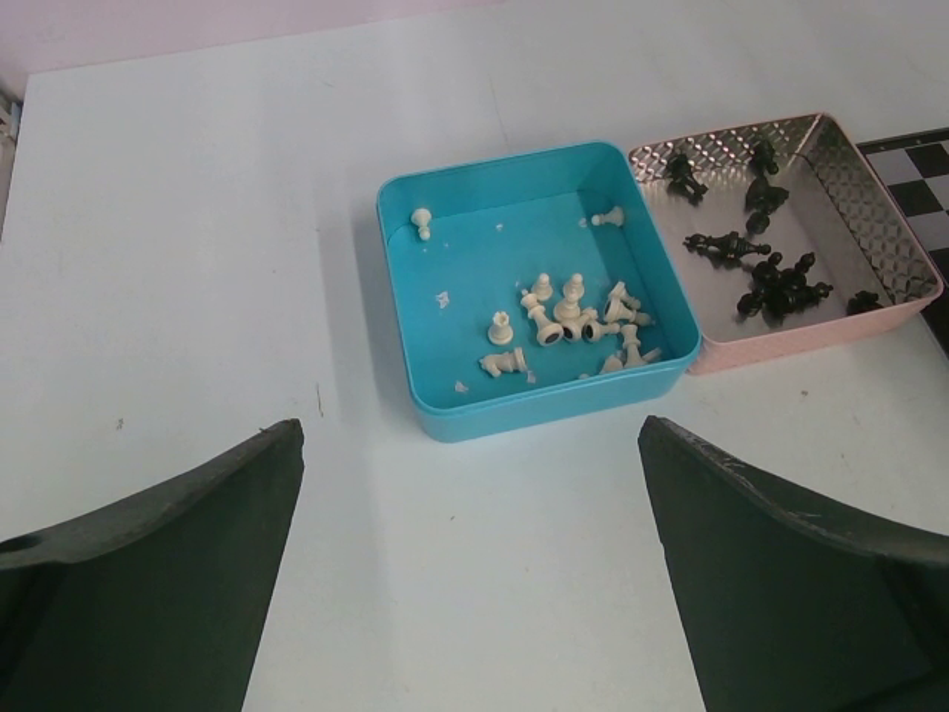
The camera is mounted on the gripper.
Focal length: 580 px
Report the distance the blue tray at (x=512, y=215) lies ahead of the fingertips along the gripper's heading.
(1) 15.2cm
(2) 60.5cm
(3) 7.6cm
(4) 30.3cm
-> 4
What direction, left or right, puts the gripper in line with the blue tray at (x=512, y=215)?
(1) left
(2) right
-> 2
